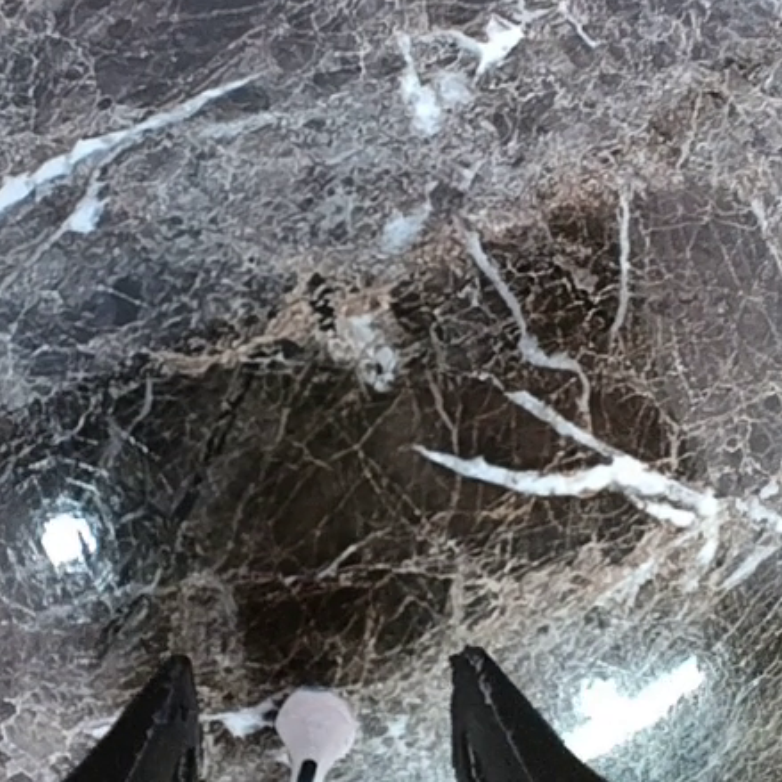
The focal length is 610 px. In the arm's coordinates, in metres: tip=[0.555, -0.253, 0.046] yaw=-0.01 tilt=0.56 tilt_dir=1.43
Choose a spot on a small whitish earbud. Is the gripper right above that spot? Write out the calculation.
Small whitish earbud: pixel (317, 727)
Going straight down, the gripper lands at: (317, 639)
Error right in the picture ≈ -0.001 m
Error up in the picture ≈ -0.021 m
Picture right, in the arm's axes = (cos(yaw), sin(yaw)) = (cos(-0.01), sin(-0.01)) = (1.000, -0.010)
Picture up, in the arm's axes = (-sin(yaw), cos(yaw)) = (0.010, 1.000)
Move = error right × picture right + error up × picture up = -0.001 × (1.000, -0.010) + (-0.021) × (0.010, 1.000) = (-0.001, -0.021) m
Goal = tip + move = (0.555, -0.253) + (-0.001, -0.021) = (0.554, -0.274) m
Distance to move = √((-0.001)² + (-0.021)²) = 0.021 m
Lined up (within 0.02 m)? 0.021 ≥ 0.02, so no
